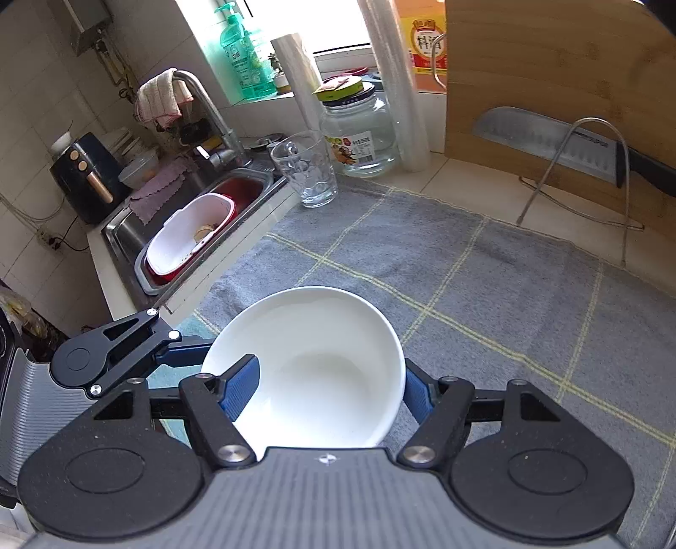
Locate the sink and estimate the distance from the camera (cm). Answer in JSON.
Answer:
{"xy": [185, 223], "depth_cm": 63.1}

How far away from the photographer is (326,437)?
0.14m

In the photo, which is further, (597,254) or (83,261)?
(83,261)

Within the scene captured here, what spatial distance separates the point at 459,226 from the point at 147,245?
0.60 meters

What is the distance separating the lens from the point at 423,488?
0.137 feet

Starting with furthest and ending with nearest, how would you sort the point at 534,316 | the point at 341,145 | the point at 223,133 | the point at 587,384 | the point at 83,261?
the point at 83,261, the point at 223,133, the point at 341,145, the point at 534,316, the point at 587,384

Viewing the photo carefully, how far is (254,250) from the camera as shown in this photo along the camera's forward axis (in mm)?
431

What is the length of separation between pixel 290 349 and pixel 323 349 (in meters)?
0.02

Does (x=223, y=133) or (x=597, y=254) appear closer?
(x=597, y=254)

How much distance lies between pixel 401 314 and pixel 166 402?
9.60 inches

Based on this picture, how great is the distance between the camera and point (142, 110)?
527mm

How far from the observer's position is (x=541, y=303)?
245 millimetres

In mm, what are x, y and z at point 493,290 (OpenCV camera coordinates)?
(160, 5, 274)

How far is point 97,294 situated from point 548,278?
197.4 cm

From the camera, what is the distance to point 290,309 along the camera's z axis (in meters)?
0.16

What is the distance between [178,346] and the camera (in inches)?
6.70

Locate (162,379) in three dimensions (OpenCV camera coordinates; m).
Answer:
(-0.196, 0.112, 0.327)

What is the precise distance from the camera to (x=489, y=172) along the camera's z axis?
0.38 metres
